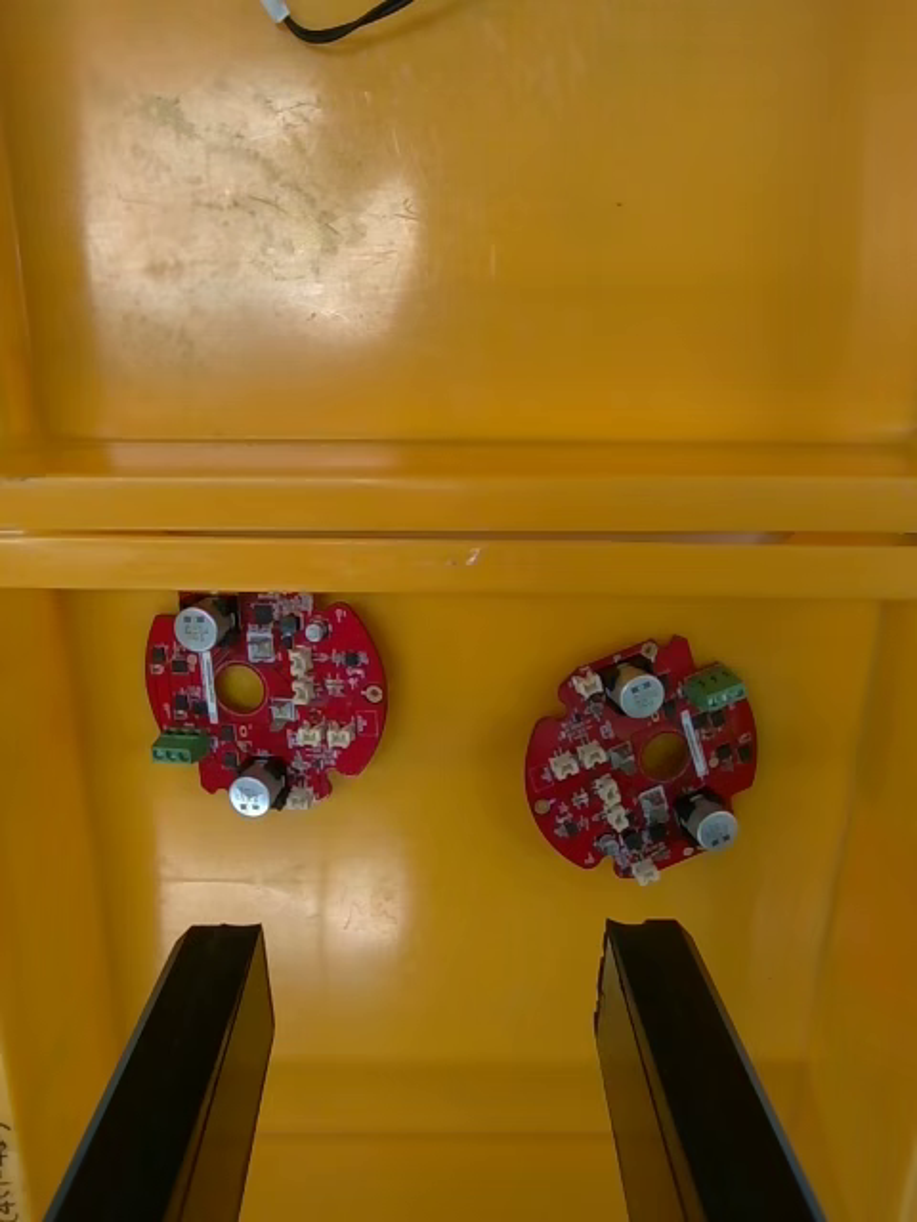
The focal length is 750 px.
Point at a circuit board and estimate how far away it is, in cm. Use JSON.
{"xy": [591, 783], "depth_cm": 27.6}
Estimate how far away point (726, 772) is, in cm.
28.5
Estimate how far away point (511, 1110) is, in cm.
33.2
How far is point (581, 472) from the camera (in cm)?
20.3
